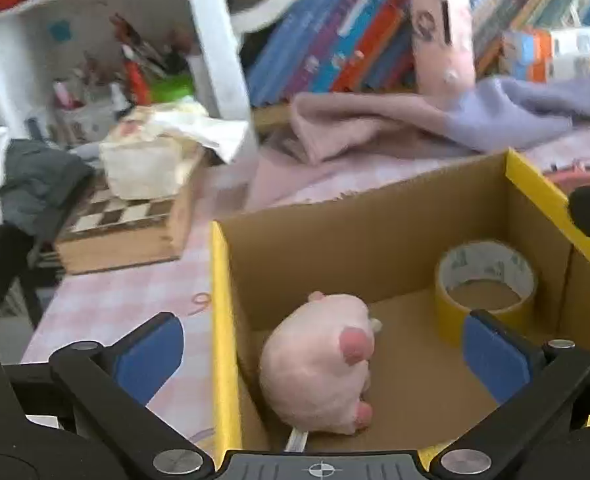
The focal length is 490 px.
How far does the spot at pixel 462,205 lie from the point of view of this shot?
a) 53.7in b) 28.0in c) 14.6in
c)
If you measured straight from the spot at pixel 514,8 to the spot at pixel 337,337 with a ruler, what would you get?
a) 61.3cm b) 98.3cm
a)
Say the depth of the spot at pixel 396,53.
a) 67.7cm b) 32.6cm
a)
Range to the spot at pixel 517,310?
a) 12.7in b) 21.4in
a)
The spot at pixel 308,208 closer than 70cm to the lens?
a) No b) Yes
b)
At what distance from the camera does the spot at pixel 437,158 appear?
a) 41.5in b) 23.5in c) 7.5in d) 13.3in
b)
